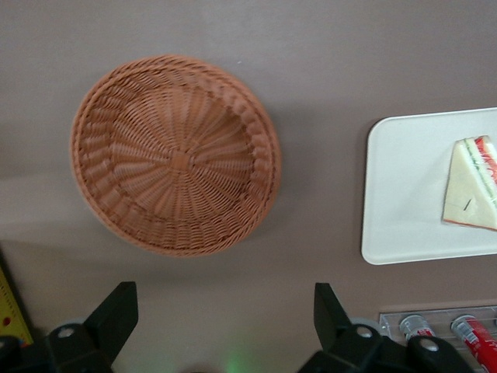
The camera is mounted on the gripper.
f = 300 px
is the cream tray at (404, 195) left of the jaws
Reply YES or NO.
NO
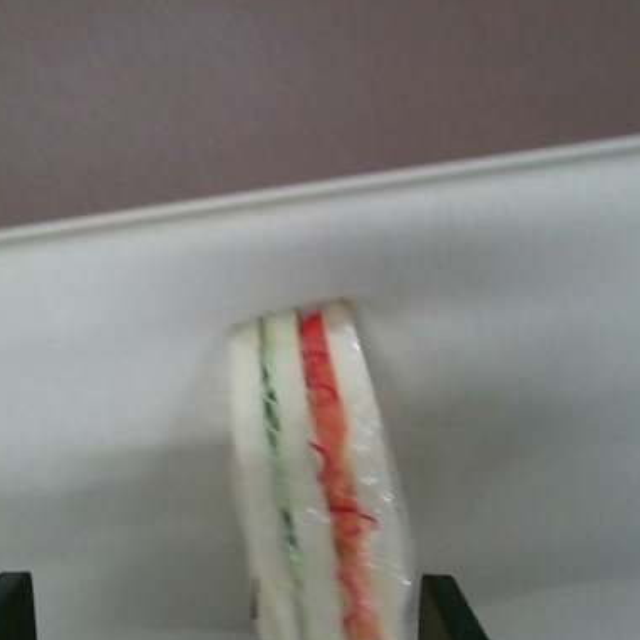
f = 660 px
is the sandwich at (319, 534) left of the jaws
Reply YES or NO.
NO
